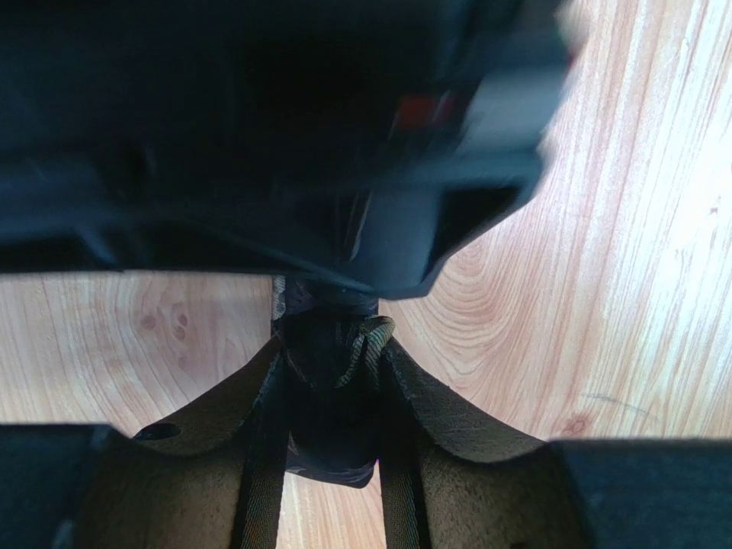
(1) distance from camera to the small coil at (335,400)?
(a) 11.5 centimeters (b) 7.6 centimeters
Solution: (a)
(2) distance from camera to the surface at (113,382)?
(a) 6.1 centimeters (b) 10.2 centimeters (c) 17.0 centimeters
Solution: (c)
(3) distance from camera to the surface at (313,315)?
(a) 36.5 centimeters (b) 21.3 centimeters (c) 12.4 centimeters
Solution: (c)
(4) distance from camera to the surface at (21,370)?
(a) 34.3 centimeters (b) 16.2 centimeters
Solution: (b)
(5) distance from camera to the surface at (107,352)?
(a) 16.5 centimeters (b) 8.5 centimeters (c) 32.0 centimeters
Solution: (a)
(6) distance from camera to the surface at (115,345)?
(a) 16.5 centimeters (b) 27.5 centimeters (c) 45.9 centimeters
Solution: (a)
